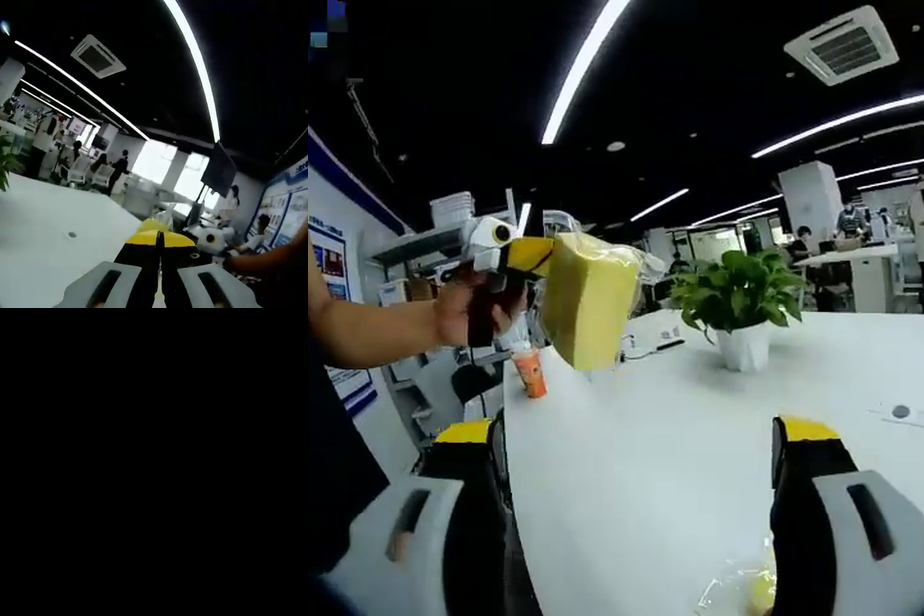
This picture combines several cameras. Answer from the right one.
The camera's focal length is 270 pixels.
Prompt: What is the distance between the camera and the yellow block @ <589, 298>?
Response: Estimated at 6.5 in.

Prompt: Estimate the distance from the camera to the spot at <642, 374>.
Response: Somewhere near 33.5 in.

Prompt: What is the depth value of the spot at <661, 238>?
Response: Looks like 219.1 in.

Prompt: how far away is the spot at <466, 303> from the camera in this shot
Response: Depth: 11.3 in.

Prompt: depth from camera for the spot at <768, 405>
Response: 18.4 in from the camera.

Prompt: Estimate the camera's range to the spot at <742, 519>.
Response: Maybe 9.4 in.

